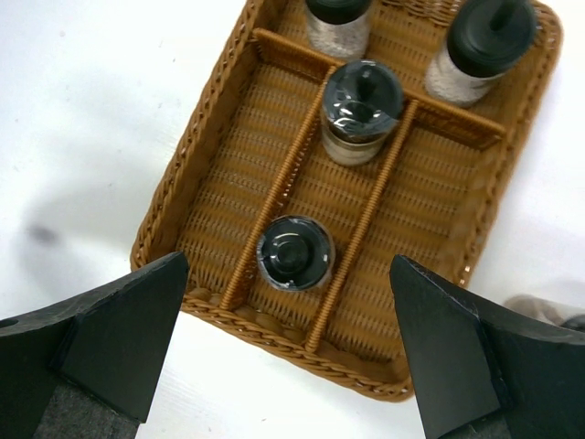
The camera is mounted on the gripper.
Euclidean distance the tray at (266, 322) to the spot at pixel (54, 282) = 0.249 meters
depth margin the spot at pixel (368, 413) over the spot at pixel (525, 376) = 0.310 meters
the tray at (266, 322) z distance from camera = 0.353 meters
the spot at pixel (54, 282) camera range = 0.399 meters
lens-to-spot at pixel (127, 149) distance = 0.405 meters
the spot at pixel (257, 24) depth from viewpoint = 0.354 meters
